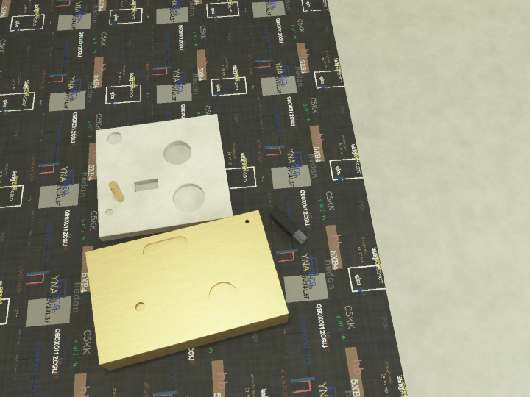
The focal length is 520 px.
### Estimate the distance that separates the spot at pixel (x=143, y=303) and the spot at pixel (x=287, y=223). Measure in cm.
19.5 cm

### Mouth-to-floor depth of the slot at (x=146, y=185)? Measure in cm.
1.0 cm

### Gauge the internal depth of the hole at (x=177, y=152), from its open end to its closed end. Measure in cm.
1.1 cm

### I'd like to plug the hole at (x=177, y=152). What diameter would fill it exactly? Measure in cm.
3.7 cm

